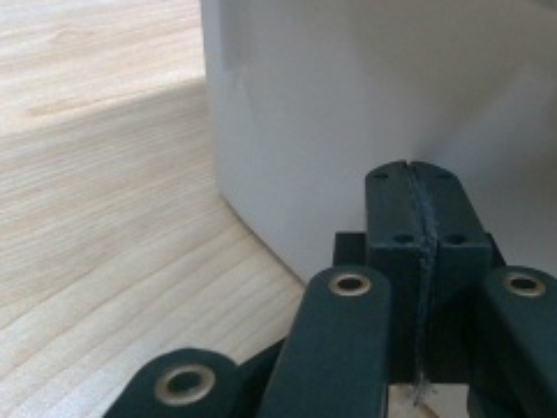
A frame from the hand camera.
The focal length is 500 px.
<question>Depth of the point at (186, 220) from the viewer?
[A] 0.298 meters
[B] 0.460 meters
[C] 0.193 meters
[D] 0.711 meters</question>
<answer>C</answer>
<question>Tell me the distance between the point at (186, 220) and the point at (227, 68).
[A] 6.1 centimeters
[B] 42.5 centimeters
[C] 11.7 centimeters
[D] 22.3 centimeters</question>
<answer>A</answer>
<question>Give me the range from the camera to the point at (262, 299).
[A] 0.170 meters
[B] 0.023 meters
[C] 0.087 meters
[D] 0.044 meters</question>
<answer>A</answer>
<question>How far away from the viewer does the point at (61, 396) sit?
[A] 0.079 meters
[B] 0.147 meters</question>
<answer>B</answer>
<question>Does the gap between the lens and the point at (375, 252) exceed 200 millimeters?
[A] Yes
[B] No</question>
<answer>B</answer>
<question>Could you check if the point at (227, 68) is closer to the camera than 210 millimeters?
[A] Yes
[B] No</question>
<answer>A</answer>
